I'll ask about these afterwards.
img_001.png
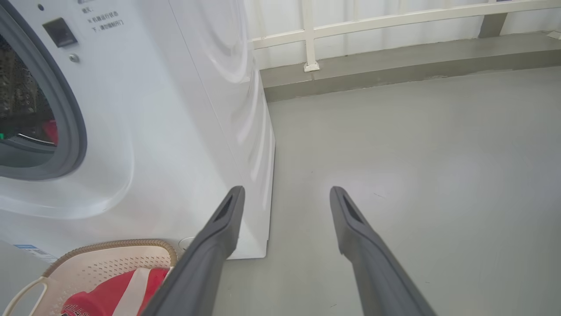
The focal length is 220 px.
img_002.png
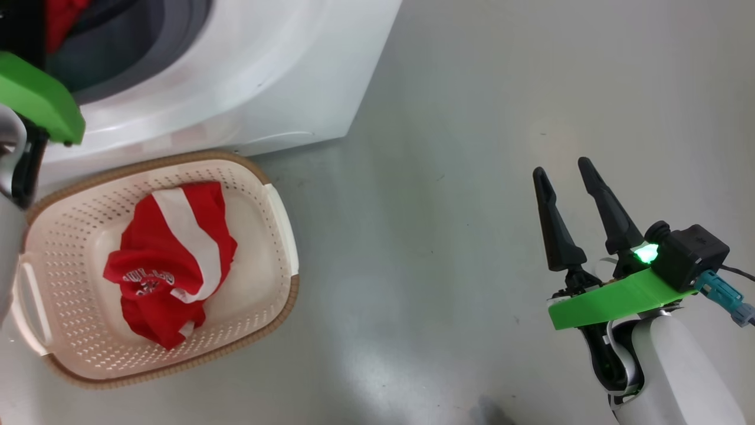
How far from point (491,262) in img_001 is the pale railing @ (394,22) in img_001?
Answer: Straight line: 976 mm.
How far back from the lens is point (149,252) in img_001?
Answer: Somewhere near 407 mm.
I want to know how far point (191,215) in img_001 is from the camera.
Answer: Estimated at 340 mm.
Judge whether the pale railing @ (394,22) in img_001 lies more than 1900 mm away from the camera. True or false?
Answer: False.
